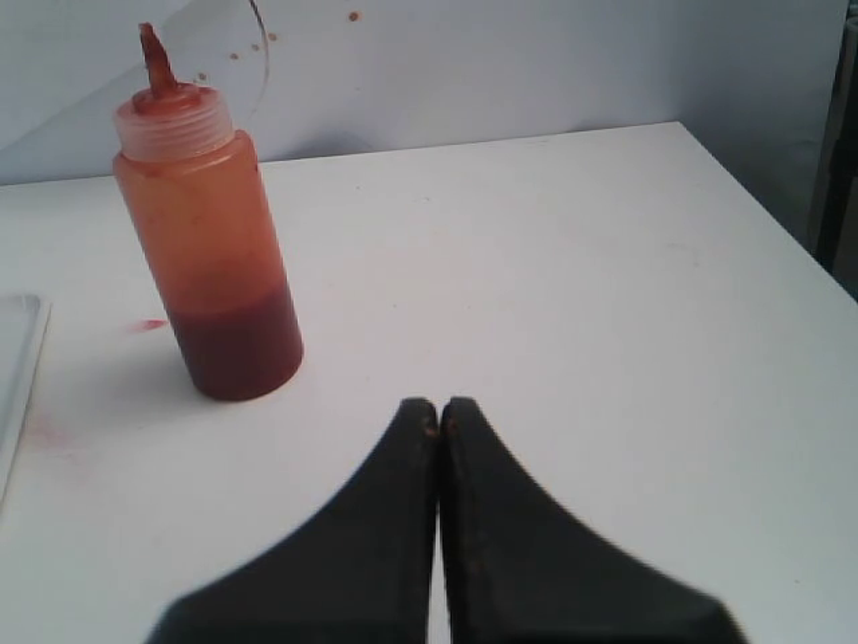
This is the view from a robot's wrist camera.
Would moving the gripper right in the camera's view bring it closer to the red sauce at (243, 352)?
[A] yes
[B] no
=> [B]
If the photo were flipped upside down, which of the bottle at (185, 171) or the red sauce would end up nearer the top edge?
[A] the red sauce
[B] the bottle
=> [A]
